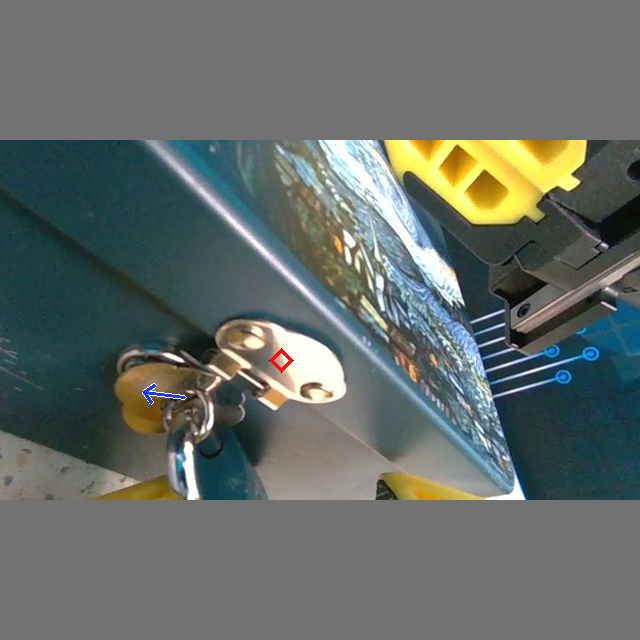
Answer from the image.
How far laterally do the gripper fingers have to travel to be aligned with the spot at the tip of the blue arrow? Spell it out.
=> Left: one inch.
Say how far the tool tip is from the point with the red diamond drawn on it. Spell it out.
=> Two inches.
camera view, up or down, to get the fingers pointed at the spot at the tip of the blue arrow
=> Up.
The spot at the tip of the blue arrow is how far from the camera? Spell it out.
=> Three inches.
